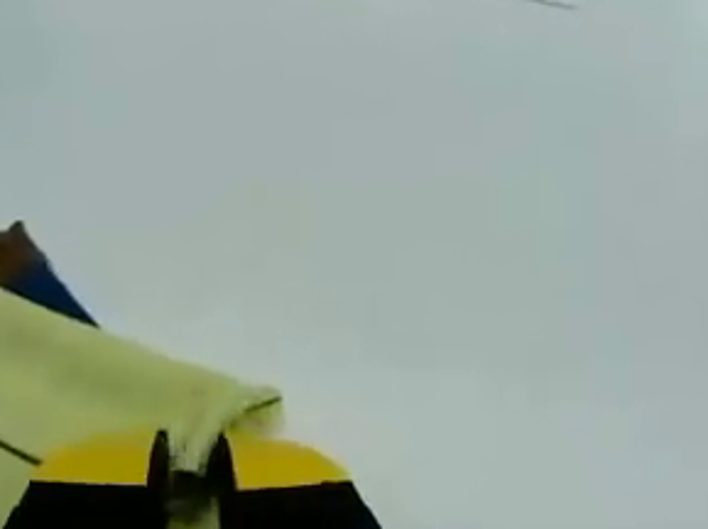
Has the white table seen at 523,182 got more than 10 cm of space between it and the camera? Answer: Yes
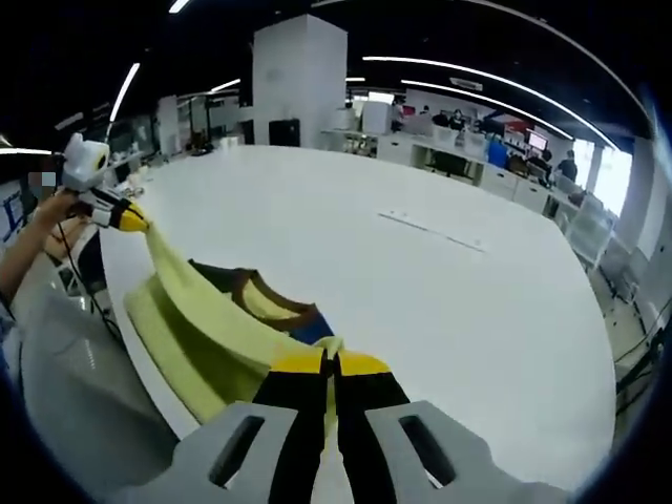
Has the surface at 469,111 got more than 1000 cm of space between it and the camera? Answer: No
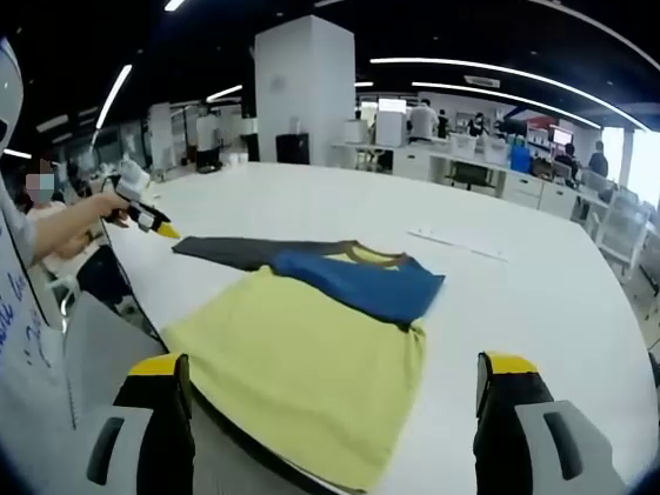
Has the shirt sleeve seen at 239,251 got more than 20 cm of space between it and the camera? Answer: Yes
